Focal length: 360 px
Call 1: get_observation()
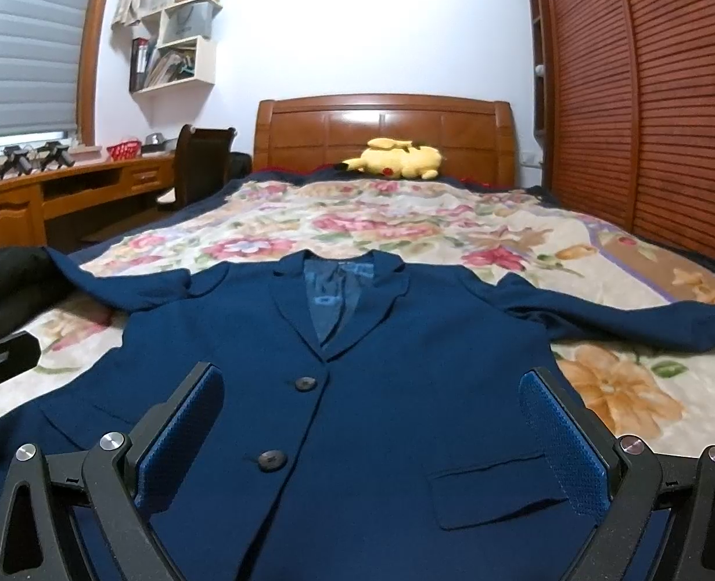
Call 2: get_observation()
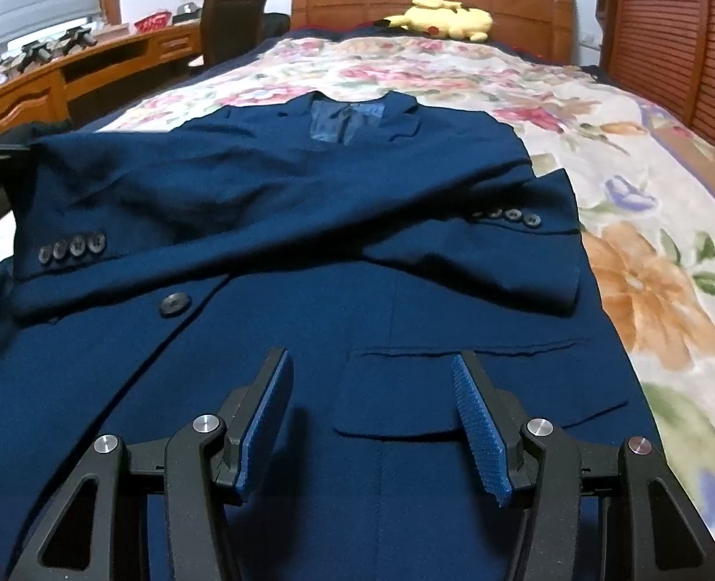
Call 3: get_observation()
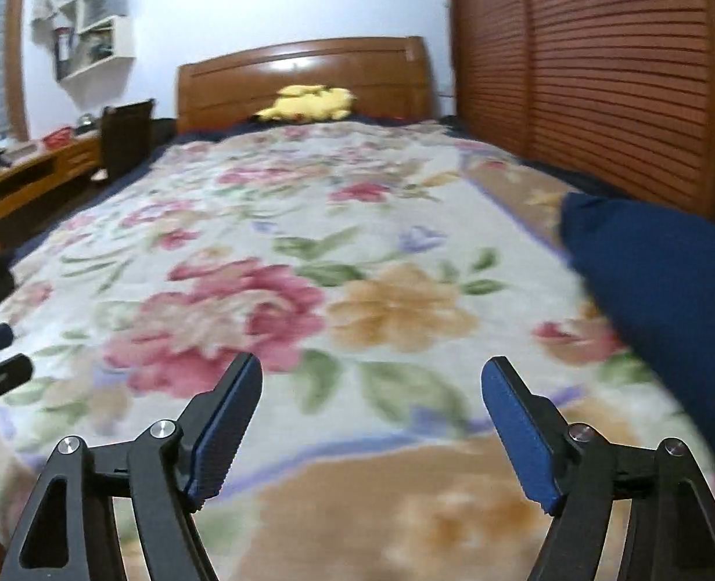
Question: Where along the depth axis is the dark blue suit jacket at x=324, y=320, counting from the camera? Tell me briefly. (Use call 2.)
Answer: About 17.4 cm.

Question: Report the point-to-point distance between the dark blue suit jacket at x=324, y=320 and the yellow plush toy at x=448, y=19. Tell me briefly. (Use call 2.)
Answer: Close to 157.5 cm.

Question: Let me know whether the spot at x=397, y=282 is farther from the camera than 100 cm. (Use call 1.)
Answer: no

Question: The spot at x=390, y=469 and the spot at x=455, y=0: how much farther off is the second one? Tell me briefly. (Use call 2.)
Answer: Just about 111.5 cm.

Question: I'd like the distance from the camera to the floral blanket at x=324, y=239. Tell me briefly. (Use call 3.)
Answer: 54.4 cm.

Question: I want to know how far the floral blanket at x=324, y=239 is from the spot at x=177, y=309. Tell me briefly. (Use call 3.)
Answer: 24.4 cm or so.

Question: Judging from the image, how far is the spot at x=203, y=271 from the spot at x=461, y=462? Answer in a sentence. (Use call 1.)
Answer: They're about 48.6 cm apart.

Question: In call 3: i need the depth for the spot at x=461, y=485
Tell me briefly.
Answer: Estimated at 18.8 cm.

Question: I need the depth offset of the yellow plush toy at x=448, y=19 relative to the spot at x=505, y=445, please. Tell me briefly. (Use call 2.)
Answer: 109.0 cm farther.

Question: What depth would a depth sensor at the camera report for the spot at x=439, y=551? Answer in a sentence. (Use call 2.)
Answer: The camera is 8.9 cm from the spot at x=439, y=551.

